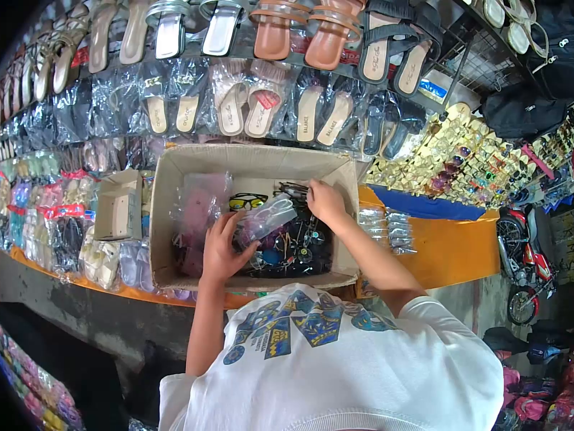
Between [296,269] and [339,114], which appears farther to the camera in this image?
[296,269]

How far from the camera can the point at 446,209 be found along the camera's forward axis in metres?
1.070

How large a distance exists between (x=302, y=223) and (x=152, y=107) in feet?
1.829

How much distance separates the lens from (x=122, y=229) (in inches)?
24.59

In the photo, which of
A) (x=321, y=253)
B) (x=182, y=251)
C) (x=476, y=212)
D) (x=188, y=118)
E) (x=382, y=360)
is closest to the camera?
(x=382, y=360)

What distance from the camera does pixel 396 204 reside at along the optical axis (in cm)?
104.2

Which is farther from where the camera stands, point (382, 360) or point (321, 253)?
point (321, 253)

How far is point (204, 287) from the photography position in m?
0.422

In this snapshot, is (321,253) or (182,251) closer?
(182,251)

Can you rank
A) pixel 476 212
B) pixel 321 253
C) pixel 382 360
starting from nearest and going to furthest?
pixel 382 360 → pixel 321 253 → pixel 476 212

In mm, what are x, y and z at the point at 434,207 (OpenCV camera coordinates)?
(830, -54, 1053)

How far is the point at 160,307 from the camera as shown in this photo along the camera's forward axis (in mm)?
1283

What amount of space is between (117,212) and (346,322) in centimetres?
81.2

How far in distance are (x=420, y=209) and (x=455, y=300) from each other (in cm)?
137.8

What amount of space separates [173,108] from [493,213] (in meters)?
2.011

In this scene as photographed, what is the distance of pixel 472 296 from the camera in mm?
1677

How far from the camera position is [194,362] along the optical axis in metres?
0.366

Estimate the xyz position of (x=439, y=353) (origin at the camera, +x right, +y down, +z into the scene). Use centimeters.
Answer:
(15.7, 14.7, 15.7)

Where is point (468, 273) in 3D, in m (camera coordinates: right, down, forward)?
(1.163, 0.373, 1.035)

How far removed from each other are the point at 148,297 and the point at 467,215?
1777mm

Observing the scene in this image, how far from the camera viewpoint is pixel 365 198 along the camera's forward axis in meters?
0.932

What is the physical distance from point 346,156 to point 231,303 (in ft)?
2.112

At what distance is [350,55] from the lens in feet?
1.376
